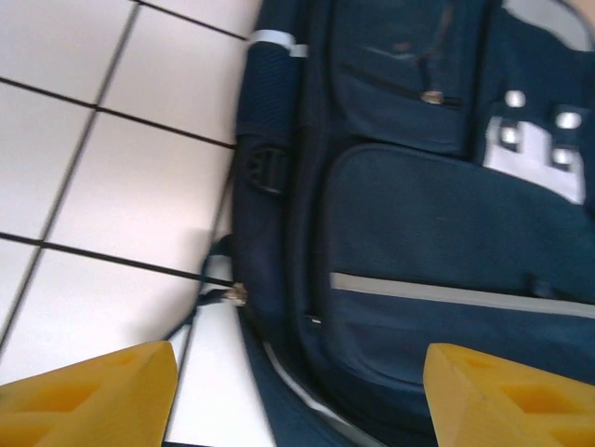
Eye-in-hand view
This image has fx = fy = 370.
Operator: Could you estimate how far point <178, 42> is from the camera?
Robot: 28.7 centimeters
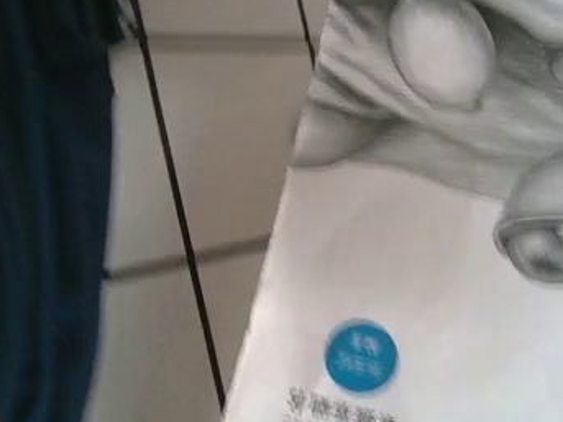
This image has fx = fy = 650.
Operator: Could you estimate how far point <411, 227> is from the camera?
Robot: 15.8 centimeters
